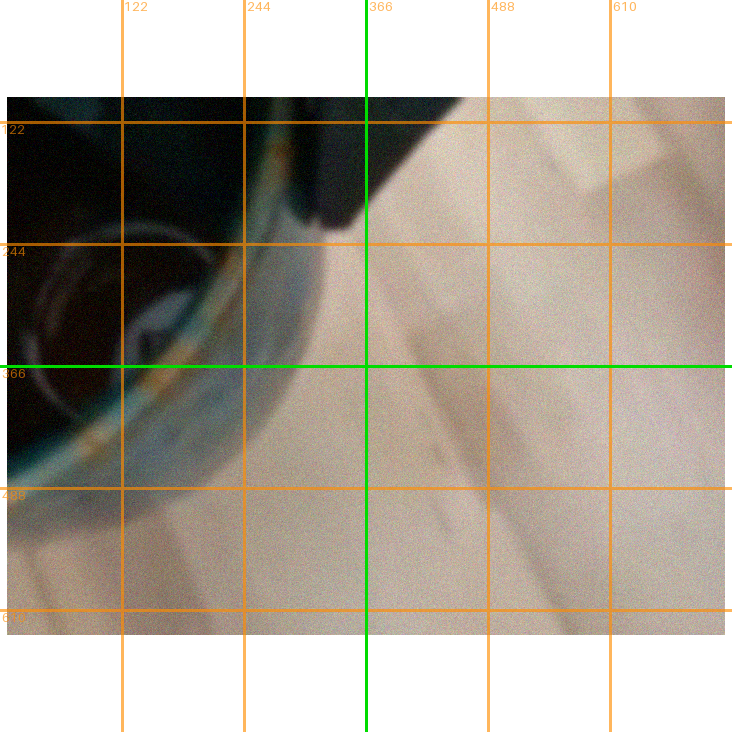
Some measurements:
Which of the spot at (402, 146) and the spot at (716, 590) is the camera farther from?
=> The farther one is the spot at (716, 590).
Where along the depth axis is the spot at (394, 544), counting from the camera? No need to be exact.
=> The camera is 29 centimetres from the spot at (394, 544).
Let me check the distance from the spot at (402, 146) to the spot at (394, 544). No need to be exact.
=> ~23 centimetres
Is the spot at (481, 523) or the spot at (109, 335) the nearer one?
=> Should be the spot at (109, 335).
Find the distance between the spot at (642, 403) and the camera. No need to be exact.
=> It's about 30 centimetres away.
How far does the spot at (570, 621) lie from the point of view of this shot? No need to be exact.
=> 29 centimetres.
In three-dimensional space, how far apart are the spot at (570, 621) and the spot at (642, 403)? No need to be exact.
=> I'd say 9 centimetres.
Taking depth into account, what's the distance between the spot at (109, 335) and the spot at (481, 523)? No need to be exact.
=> Just about 16 centimetres.
